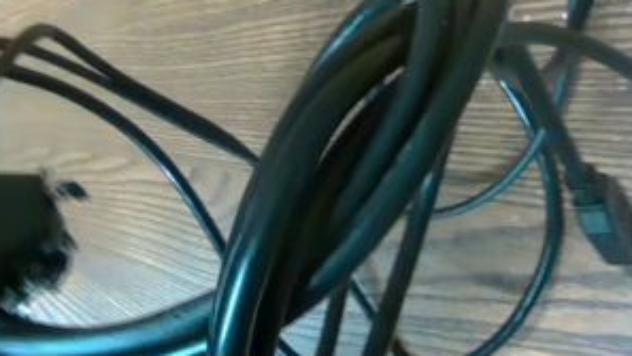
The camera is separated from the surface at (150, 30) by 44.7cm.
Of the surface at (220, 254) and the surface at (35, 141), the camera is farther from the surface at (35, 141).
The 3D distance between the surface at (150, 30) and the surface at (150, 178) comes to 10.7cm.
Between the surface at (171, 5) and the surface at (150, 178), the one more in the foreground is the surface at (171, 5).
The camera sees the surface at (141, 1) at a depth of 45.0cm.
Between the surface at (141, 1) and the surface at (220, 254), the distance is 17.6cm.
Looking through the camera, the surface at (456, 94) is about 9.5cm away.
